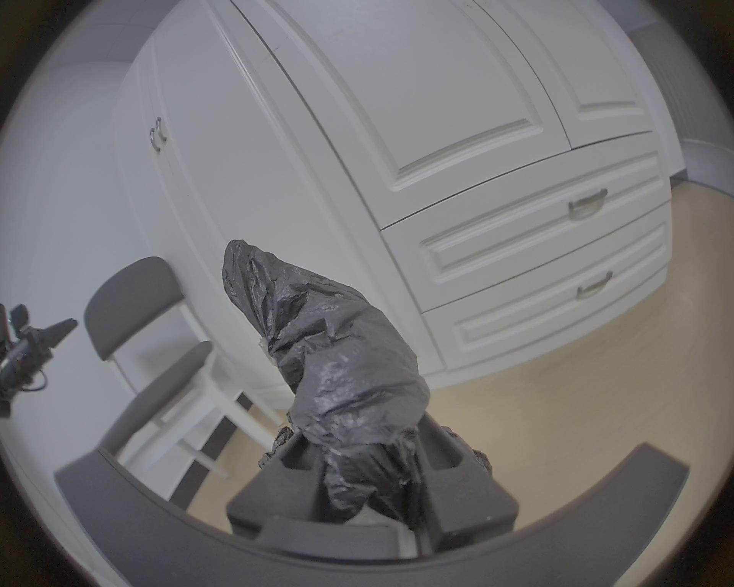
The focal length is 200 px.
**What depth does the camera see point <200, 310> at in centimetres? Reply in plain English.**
Point <200, 310> has a depth from the camera of 54.5 cm.

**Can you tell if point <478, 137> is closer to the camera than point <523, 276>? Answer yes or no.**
Yes.

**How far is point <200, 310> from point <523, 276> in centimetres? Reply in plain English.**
The distance separating point <200, 310> and point <523, 276> is roughly 89.1 cm.

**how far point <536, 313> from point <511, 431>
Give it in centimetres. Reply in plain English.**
Point <536, 313> and point <511, 431> sit about 25.5 cm from each other.

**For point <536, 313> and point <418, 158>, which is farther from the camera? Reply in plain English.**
Comparing how far point <536, 313> and point <418, 158> are from the camera, the farther is point <536, 313>.

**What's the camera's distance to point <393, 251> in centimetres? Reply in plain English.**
The distance from the camera to point <393, 251> is 34.9 cm.

